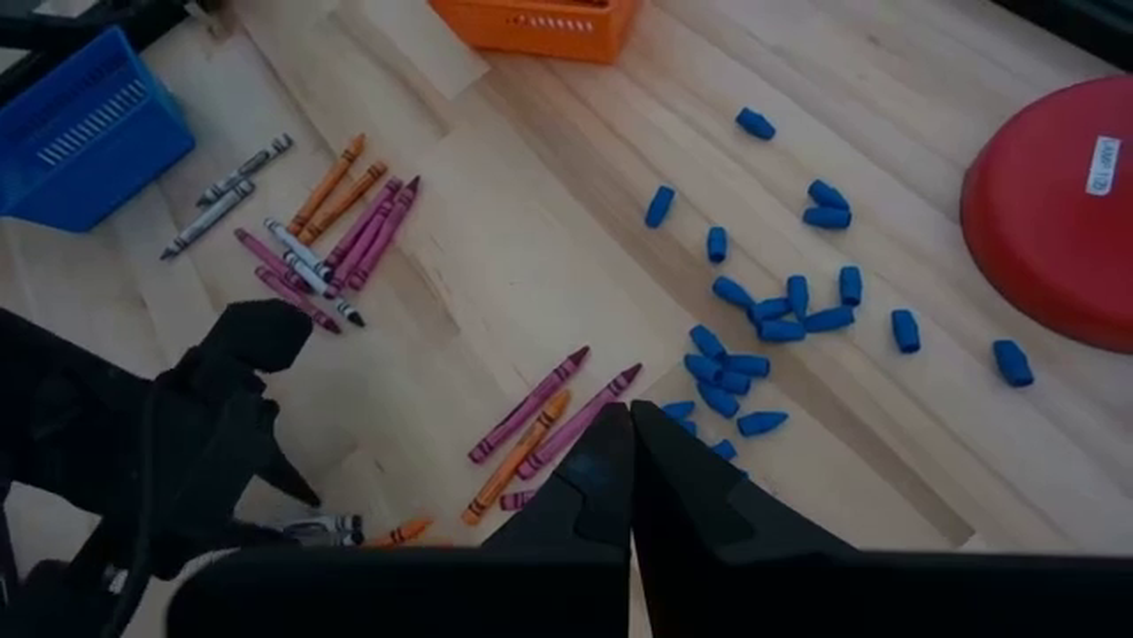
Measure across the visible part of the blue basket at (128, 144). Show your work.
Actual size ≈ 12.5 cm
Edges: (33, 87), (121, 202)
Apparent size = √((121 − 33)² + (202 − 87)²) = 145 px
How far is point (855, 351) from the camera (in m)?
0.303
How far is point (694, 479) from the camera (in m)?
0.073
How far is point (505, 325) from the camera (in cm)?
35.8
